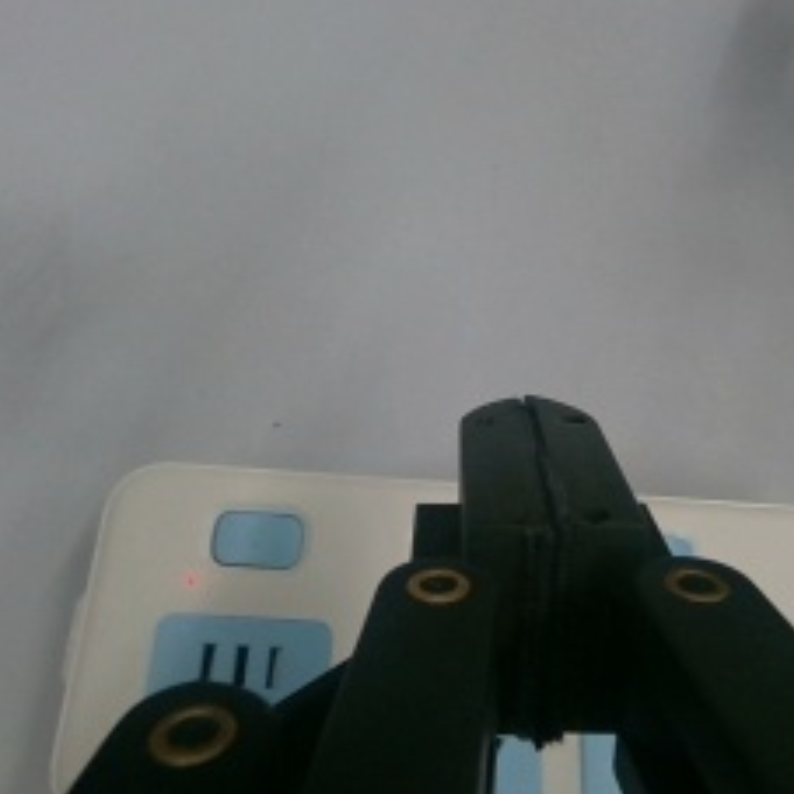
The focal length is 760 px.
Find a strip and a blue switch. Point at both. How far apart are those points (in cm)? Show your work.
Strip: at (239, 599), depth: about 15.3 cm
Blue switch: at (257, 540), depth: about 15.8 cm
Offset across the image: about 1.1 cm
Depth offset = 15.8 - 15.3 = 0.5 cm
Total distance = sqrt(offset across the image^2 + depth offset^2) = sqrt(1.1^2 + 0.5^2) = 1.2 cm
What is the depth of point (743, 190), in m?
0.245
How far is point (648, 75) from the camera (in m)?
0.258
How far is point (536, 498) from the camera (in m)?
0.081
